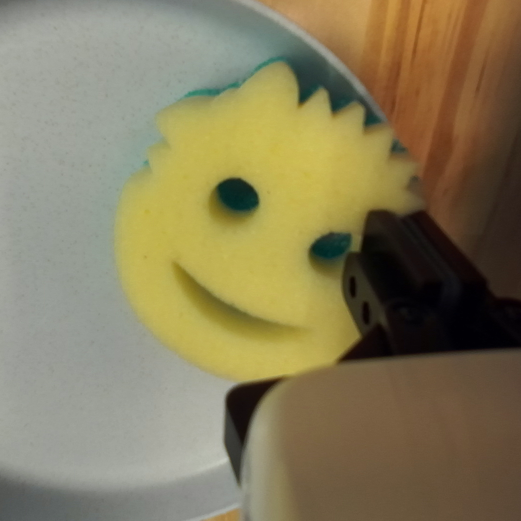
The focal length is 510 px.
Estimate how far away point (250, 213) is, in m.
0.162
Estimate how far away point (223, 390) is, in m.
0.245
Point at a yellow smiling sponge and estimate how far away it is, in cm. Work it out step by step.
Position in the image: (253, 194)
Endpoints: (191, 361), (324, 89)
Apparent size = sqrt((324 - 191)^2 + (361 - 89)^2) = 303 px
Actual size: about 9.7 cm
Distance from the camera = focal length * actual size / apparent size = 510 * 9.7 / 303 = 16.3 cm
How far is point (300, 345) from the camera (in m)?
0.169
